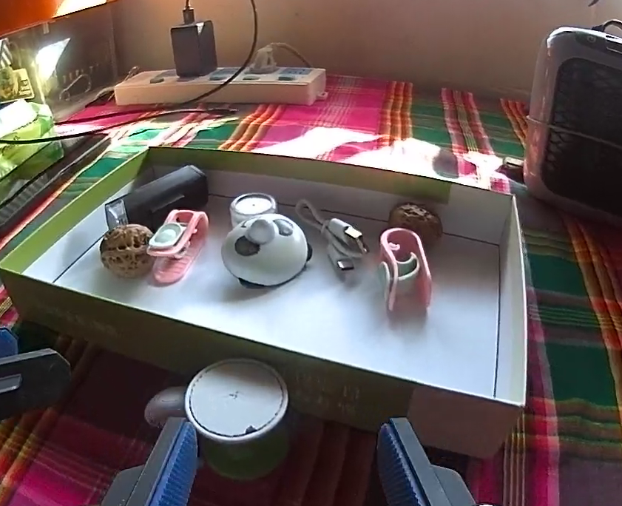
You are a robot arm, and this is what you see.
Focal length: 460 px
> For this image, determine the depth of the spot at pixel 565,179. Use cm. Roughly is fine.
~28 centimetres
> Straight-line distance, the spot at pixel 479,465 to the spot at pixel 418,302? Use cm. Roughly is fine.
~9 centimetres
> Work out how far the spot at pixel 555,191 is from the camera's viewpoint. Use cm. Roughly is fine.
~29 centimetres
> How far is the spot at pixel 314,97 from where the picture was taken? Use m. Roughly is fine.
~0.48 metres
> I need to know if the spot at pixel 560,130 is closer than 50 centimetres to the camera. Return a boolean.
true
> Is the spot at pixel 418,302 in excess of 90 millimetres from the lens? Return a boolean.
true
